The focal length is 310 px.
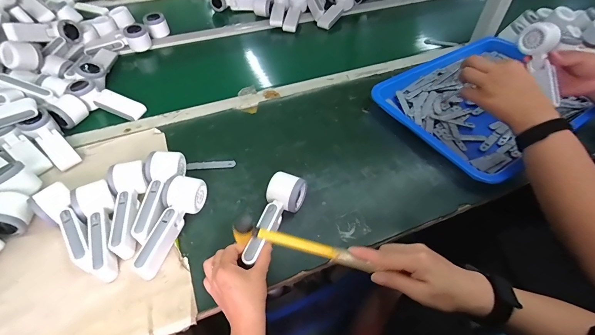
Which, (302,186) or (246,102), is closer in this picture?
(302,186)

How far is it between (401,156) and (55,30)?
2.926 ft

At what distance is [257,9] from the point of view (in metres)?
0.99

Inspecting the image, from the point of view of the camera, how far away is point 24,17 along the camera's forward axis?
2.420 feet

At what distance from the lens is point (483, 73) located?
0.53 metres

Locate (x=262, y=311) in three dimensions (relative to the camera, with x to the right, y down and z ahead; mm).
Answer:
(-45, 185, 395)

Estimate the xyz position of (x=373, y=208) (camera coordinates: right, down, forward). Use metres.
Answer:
(0.133, 0.071, 0.533)

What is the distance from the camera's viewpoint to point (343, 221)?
20.63 inches

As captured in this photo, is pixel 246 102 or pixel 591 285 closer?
pixel 591 285

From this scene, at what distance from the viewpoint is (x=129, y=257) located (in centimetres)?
47.3

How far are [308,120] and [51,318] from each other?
0.56 meters

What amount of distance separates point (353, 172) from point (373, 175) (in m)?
0.04

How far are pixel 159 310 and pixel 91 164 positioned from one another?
33.6cm

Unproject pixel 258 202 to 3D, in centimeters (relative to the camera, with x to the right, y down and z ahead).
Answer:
(-7.0, 6.2, 54.7)

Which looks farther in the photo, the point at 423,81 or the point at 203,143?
the point at 423,81

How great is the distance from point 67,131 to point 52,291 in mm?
360

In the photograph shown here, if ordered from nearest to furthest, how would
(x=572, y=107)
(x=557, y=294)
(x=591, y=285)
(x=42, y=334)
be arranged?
(x=42, y=334) < (x=591, y=285) < (x=557, y=294) < (x=572, y=107)

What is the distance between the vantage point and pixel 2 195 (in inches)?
19.37

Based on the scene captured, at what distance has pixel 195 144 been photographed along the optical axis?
65.2 cm

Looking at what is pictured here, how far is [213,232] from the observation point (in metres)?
0.51

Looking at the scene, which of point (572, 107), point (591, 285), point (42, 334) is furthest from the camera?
point (572, 107)

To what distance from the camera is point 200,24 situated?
4.503ft

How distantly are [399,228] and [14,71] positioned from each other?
88.2 centimetres
